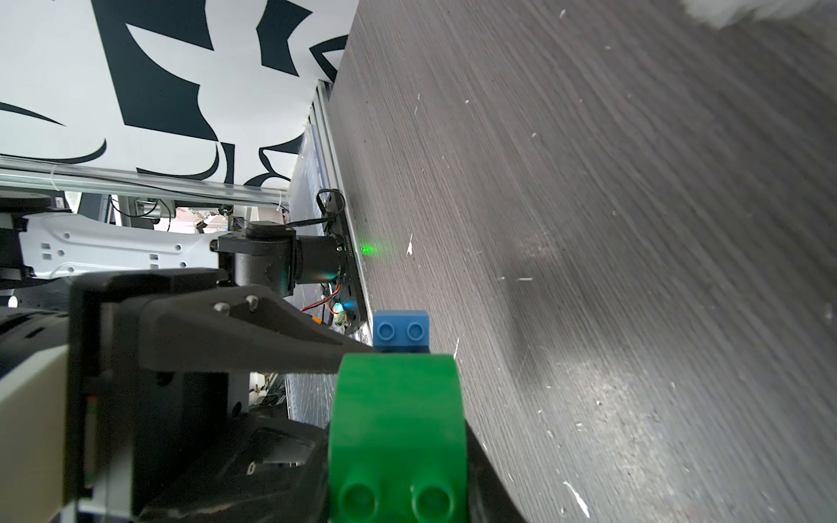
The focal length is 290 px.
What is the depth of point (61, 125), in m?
0.51
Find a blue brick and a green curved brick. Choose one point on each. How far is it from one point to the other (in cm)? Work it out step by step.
Blue brick: pixel (399, 327), depth ≈ 15.8 cm
Green curved brick: pixel (396, 438), depth ≈ 6.7 cm
Difference in the image plane ≈ 0.5 cm
Depth difference = 15.8 − 6.7 = 9.1 cm
Distance = √(difference in the image plane² + depth difference²) = √(0.5² + 9.1²) = 9.1 cm
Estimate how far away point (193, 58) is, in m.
0.45
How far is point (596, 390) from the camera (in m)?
0.15
